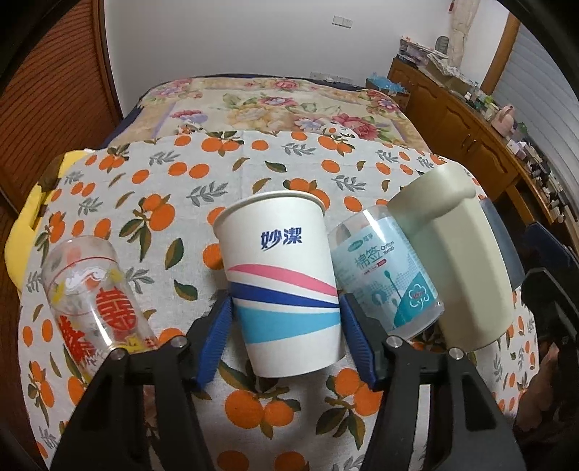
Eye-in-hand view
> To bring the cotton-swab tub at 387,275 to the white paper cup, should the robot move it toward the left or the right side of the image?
Left.
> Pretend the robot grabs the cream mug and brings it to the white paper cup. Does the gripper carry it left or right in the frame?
Left.
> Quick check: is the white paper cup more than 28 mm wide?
Yes.
